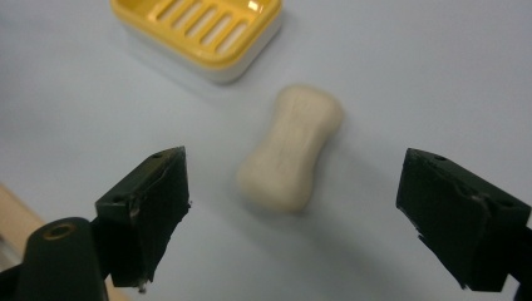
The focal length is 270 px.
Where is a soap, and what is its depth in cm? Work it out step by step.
Pixel: (291, 148)
Opposite edges: (264, 207), (314, 88)
Span in the image = √((314 - 264)² + (207 - 88)²) = 129 px
Physical span ≈ 8.9 cm
Distance = focal length · physical span / span in the image = 270 · 8.9 / 129 = 18.6 cm
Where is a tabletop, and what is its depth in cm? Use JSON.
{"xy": [407, 75], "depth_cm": 22.8}
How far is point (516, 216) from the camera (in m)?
0.060
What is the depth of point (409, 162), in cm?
8.8
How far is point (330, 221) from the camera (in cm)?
19.1
